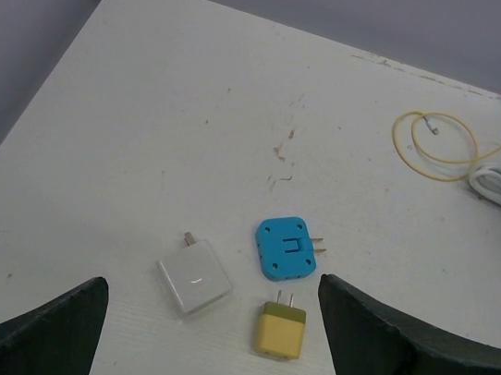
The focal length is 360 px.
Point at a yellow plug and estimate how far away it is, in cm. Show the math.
Pixel: (282, 322)
Opposite edges: (275, 356), (285, 305)
Apparent size = √((285 - 275)² + (356 - 305)²) = 52 px
True size ≈ 4.6 cm
Distance = focal length · true size / apparent size = 360 · 4.6 / 52 = 31.8 cm
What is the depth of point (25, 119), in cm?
40.8
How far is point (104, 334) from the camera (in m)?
0.325
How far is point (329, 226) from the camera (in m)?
0.406
